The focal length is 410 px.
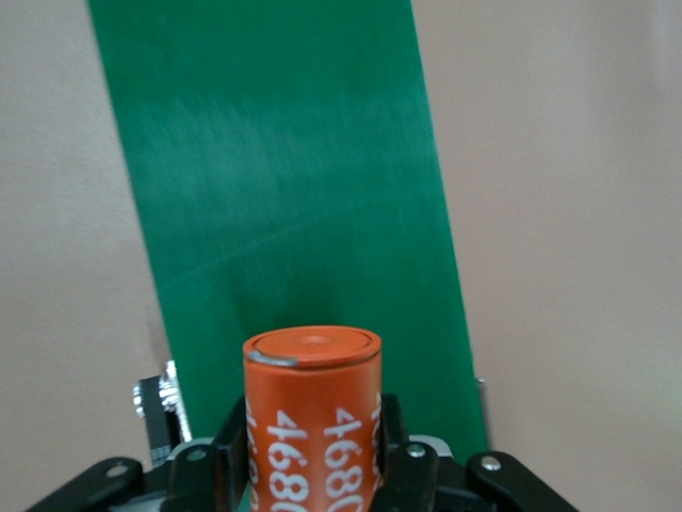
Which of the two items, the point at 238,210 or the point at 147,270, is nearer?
the point at 238,210

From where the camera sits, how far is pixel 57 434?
9.36 inches

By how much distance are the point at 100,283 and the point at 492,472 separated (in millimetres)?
230

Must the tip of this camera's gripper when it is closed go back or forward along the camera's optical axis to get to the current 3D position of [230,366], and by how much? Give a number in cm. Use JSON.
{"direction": "forward", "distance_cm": 2.9}

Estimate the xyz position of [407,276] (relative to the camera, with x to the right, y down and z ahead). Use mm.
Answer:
(32, 8, 212)

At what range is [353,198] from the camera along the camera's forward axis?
204 mm

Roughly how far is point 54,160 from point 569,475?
16.77 inches

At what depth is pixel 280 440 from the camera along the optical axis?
11.9 centimetres

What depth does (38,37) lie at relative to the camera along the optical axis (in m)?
0.229

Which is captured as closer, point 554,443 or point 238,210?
point 238,210

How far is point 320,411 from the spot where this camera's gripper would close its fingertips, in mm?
51

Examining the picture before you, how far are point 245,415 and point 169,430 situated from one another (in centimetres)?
10.3

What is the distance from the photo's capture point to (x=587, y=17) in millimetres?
316

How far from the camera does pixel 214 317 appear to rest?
0.626ft

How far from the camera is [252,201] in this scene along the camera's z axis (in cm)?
19.2

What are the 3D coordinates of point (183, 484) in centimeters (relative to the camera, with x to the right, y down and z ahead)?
(-3.8, 5.3, 9.8)

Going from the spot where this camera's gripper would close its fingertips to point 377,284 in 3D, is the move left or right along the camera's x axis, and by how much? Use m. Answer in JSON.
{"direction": "right", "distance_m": 0.027}

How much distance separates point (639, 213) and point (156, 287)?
36.6 cm

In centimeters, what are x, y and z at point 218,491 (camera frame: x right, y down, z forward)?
(-3.0, 5.6, 9.9)

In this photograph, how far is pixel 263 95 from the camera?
0.191m

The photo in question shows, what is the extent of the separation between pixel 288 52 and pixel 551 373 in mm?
295

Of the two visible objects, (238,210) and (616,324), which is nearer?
(238,210)

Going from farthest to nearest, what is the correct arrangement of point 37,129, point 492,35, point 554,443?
point 554,443 → point 492,35 → point 37,129

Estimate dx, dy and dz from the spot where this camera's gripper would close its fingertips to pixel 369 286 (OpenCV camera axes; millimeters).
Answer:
(23, -49, 44)

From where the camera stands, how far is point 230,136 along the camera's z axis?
18.8 cm

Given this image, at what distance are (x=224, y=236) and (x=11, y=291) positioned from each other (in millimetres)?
140

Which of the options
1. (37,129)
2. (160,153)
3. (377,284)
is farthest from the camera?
(37,129)
